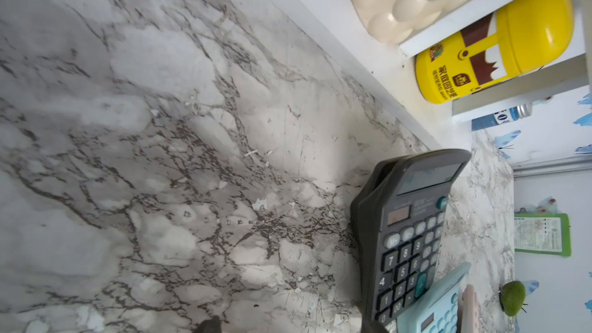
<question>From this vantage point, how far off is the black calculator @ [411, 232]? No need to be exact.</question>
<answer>That's 194 mm.</answer>
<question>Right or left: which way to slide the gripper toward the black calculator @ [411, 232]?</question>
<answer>The answer is right.</answer>
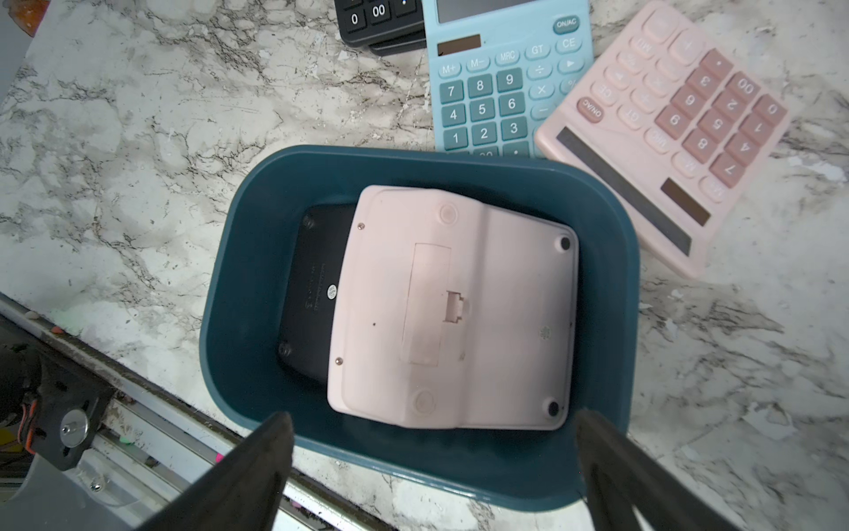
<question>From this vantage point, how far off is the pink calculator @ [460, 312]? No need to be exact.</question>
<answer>That's 152 mm.</answer>
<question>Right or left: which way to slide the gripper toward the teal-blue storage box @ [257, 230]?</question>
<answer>The answer is left.</answer>
